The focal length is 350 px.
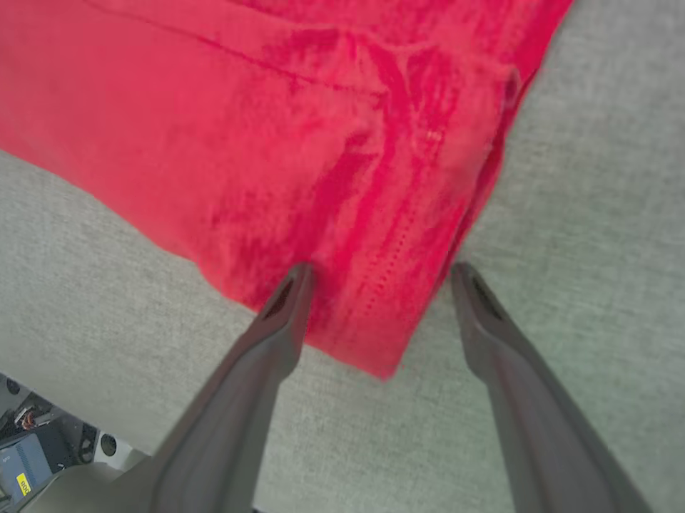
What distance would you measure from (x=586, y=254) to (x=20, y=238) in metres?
0.209

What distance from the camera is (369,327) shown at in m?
0.107

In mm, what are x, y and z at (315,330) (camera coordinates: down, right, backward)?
(24, -9, -114)

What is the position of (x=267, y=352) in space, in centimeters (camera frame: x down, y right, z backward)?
(2.1, -1.6, -7.8)

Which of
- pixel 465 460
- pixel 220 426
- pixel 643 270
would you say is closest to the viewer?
pixel 220 426

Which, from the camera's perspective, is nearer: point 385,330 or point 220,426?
point 220,426

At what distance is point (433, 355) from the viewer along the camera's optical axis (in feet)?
0.341

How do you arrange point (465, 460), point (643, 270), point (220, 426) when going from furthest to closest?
1. point (465, 460)
2. point (643, 270)
3. point (220, 426)

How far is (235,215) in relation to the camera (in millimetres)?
113

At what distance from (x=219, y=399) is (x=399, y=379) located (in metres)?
0.059

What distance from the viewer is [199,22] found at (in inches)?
4.26

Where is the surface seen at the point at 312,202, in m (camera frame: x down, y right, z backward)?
(-0.016, -0.009, -0.105)

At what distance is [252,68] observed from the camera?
0.346 ft

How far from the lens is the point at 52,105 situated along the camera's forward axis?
5.11 inches

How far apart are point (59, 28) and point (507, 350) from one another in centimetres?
17.5

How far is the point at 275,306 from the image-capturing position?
0.301 ft

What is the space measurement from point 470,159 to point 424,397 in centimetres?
7.3

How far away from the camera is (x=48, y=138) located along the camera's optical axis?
0.133m

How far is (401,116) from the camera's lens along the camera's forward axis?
0.093 meters

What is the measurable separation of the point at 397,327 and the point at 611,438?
71 millimetres

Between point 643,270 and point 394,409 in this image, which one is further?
point 394,409

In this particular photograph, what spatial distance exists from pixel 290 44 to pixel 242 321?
0.088 metres

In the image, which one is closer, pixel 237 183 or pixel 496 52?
pixel 496 52
